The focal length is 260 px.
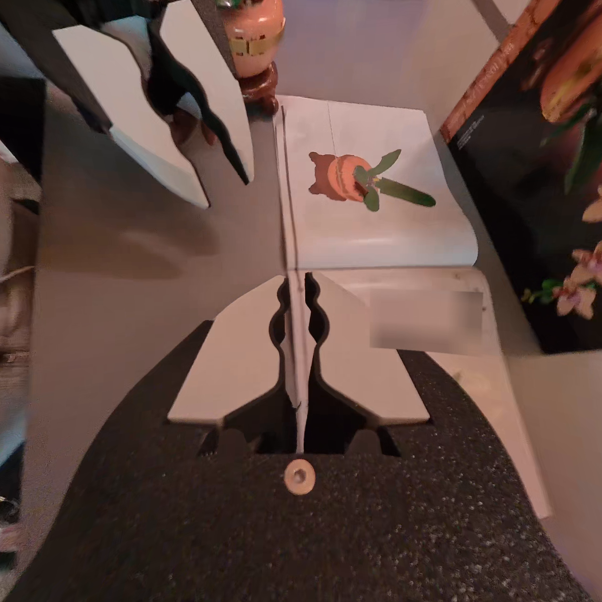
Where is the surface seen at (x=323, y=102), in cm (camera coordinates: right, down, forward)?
(2.5, -21.3, 27.5)

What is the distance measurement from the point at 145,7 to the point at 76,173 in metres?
0.129

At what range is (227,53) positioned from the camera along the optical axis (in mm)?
148

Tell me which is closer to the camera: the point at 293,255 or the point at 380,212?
the point at 293,255

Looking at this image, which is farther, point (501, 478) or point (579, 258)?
point (579, 258)

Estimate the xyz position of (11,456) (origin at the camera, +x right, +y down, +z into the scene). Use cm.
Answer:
(-25.2, 13.6, 22.9)

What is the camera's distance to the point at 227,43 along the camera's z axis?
5.80 inches

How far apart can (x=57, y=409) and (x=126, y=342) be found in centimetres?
5.0

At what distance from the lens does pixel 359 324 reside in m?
0.092

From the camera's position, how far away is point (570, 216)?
192mm

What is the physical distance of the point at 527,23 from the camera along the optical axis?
20.0 cm

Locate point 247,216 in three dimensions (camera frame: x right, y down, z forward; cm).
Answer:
(-4.4, -7.1, 21.8)

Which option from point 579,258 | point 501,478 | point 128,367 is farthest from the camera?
point 579,258

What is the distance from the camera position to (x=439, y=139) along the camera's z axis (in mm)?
290

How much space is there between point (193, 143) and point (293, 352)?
0.674ft

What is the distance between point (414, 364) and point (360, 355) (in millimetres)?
16

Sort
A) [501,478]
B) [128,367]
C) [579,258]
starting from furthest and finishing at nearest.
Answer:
1. [579,258]
2. [128,367]
3. [501,478]

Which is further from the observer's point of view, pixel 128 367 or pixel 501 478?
pixel 128 367

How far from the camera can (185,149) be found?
228 mm

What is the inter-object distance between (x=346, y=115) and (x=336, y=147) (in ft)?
0.161

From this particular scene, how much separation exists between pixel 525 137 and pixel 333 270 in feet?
0.637

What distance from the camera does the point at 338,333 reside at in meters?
0.088

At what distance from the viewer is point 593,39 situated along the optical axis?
0.166m
